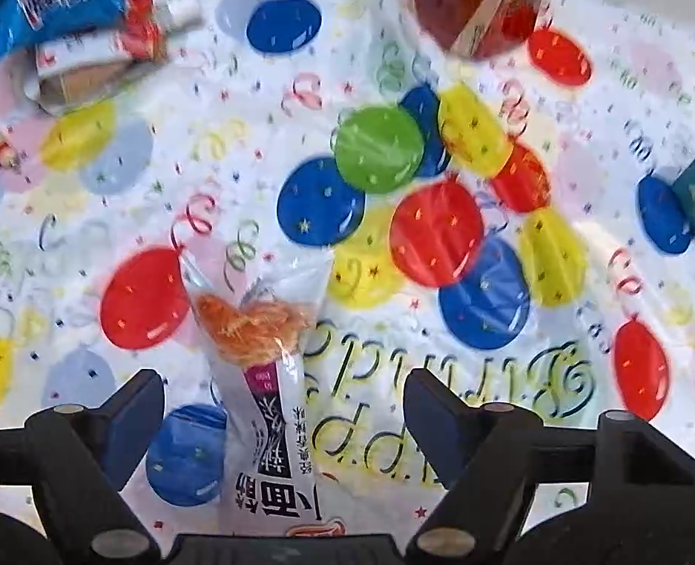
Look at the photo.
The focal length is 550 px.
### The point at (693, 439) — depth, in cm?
22.2 centimetres

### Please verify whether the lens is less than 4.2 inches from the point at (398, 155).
no

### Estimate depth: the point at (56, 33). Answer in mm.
246 millimetres

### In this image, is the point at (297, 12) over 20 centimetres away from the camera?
yes

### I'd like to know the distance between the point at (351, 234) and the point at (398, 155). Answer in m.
0.048 metres

